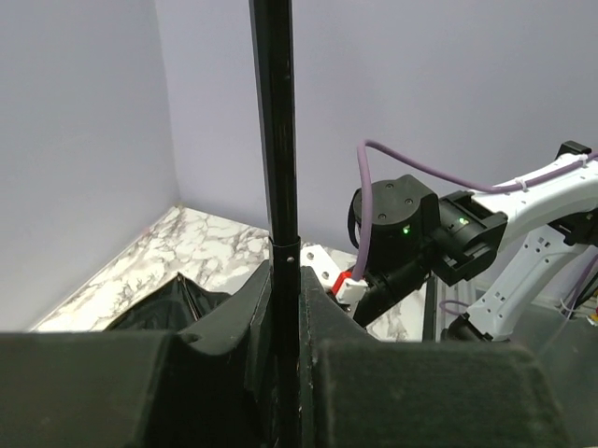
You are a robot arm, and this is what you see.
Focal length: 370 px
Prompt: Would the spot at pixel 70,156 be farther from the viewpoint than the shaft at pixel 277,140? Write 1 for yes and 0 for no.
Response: 1

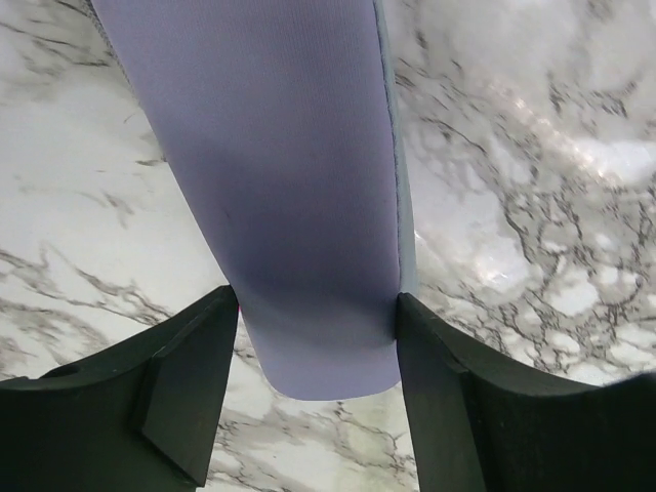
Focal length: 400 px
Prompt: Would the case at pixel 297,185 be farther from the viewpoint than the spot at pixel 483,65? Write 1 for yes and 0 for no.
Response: 0

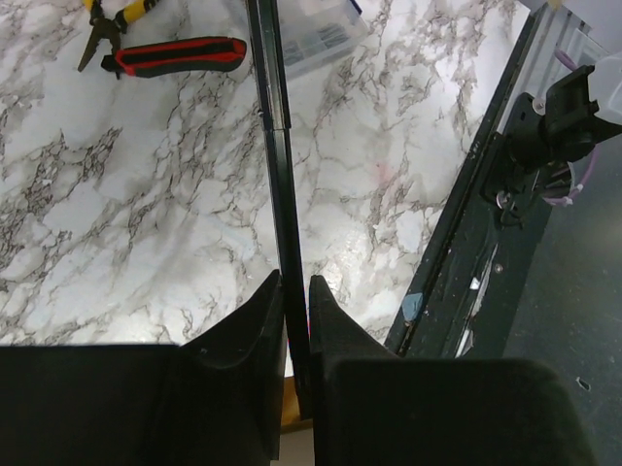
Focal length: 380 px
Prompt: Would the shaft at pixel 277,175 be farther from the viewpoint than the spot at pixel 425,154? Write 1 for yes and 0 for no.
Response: 0

